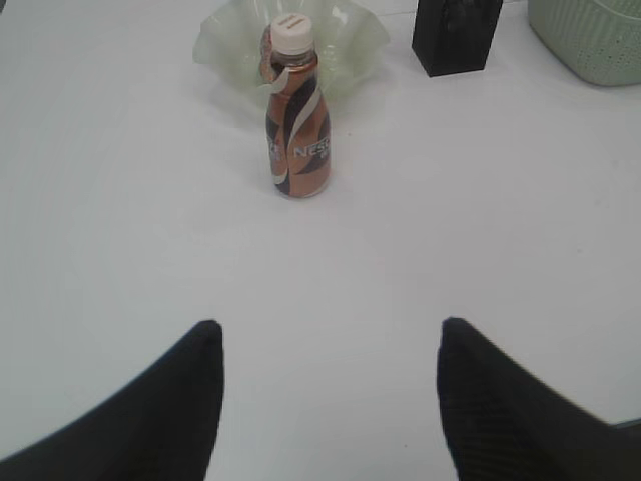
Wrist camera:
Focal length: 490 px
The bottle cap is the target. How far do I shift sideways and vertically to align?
Roughly 2.5 centimeters left and 7.1 centimeters up.
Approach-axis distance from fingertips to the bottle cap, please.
Roughly 28.1 centimeters ahead of the tips.
